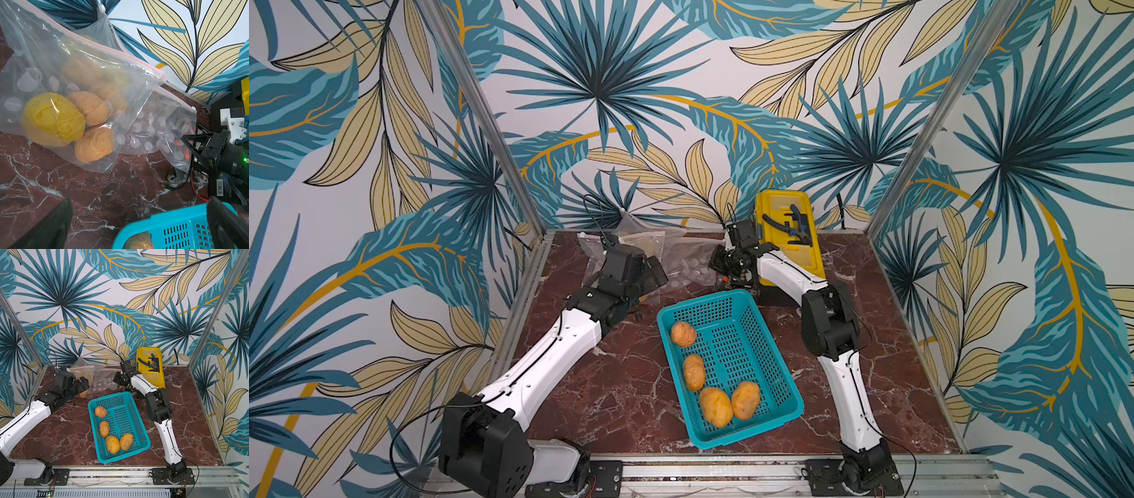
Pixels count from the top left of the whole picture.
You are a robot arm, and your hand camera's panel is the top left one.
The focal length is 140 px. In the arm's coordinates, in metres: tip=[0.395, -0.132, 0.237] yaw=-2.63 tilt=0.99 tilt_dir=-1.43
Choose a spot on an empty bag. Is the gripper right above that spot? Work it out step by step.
Empty bag: pixel (156, 125)
Spot straight below the gripper: (85, 194)
Gap right in the picture ≈ 0.170 m
Gap up in the picture ≈ 0.168 m
Picture right, in the arm's axes = (cos(yaw), sin(yaw)) = (cos(-2.63), sin(-2.63)) = (-0.872, -0.490)
Picture up, in the arm's axes = (-sin(yaw), cos(yaw)) = (0.490, -0.872)
Move = gap right × picture right + gap up × picture up = 0.170 × (-0.872, -0.490) + 0.168 × (0.490, -0.872) = (-0.066, -0.230) m
Target = tip + move = (0.395, -0.132) + (-0.066, -0.230) = (0.329, -0.362) m
Distance to move = √((-0.066)² + (-0.230)²) = 0.239 m
Lined up (within 0.02 m)? 0.239 ≥ 0.02, so no
